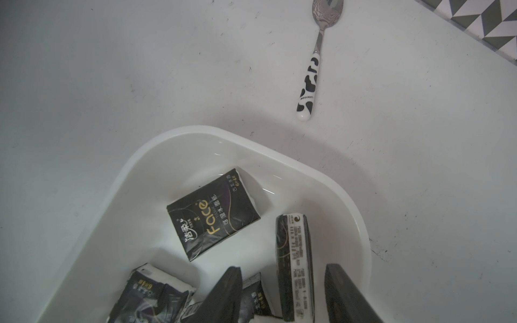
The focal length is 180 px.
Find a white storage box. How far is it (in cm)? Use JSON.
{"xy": [130, 237], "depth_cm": 14.4}
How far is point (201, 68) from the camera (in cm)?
20.6
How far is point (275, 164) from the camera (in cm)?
12.2
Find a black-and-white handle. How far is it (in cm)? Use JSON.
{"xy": [306, 102], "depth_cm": 19.6}
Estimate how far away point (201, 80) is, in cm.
20.3
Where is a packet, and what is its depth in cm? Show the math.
Pixel: (209, 214)
Opposite edges: (198, 189), (225, 238)
Apparent span = √((225 − 198)² + (238 − 189)²) = 56 px
Physical span ≈ 4.4 cm
Distance from the camera = focal length × physical span ÷ apparent span = 180 × 4.4 ÷ 56 = 14.1 cm
